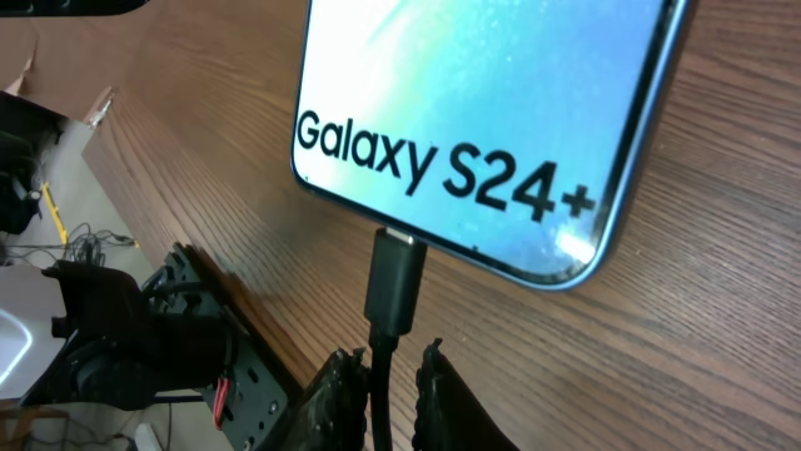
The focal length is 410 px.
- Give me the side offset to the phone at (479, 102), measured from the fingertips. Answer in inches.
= right 0.6
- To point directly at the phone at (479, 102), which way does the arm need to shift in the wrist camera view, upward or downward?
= up
